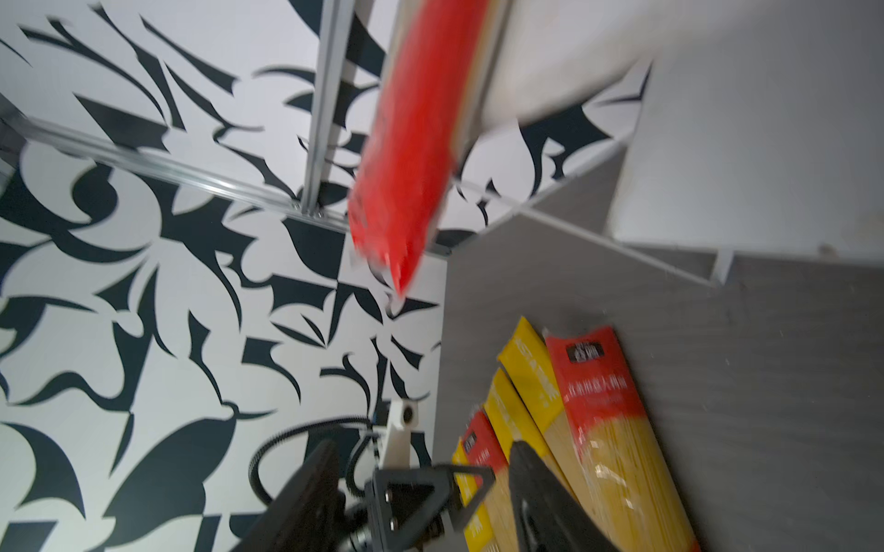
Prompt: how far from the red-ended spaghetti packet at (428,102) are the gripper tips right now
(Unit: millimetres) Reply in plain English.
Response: The gap is 102 millimeters.

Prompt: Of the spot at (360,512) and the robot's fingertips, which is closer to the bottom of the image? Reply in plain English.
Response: The spot at (360,512) is closer to the bottom edge than the robot's fingertips.

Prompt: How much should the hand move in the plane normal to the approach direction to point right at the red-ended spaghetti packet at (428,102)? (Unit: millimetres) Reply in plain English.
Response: Go 3 millimeters right and 90 millimeters up.

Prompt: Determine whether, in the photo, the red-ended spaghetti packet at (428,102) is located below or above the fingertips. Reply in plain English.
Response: In the photo, the red-ended spaghetti packet at (428,102) is above the fingertips.

